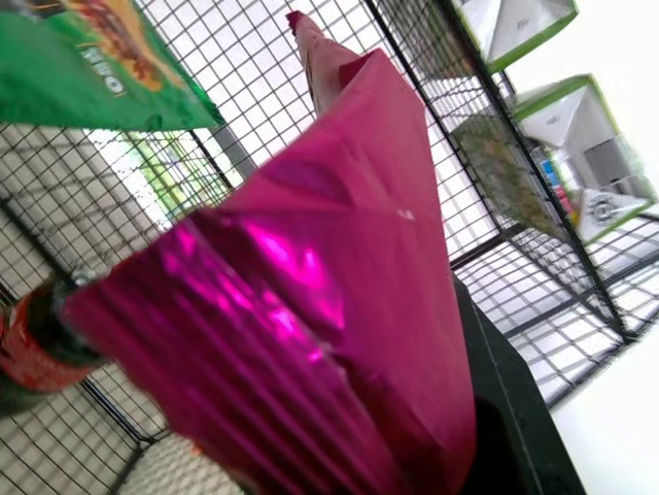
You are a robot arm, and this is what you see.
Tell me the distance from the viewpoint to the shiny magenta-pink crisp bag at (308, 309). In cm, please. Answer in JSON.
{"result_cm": 5.0}
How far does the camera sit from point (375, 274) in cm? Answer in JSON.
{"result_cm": 5.8}
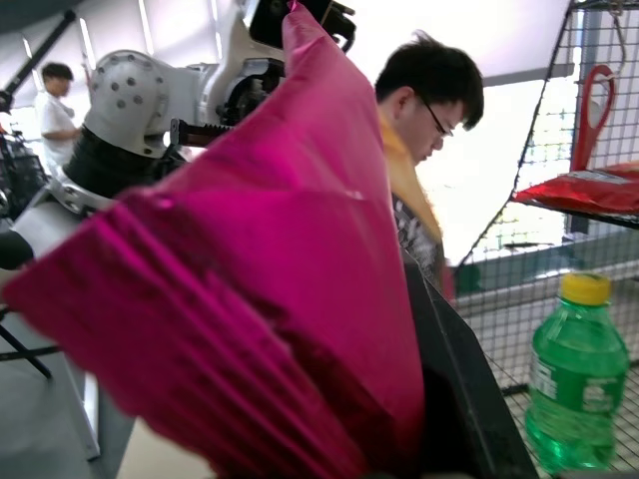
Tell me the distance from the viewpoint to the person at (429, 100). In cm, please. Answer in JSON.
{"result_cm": 83.5}
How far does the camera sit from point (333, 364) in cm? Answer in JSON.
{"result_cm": 5.2}
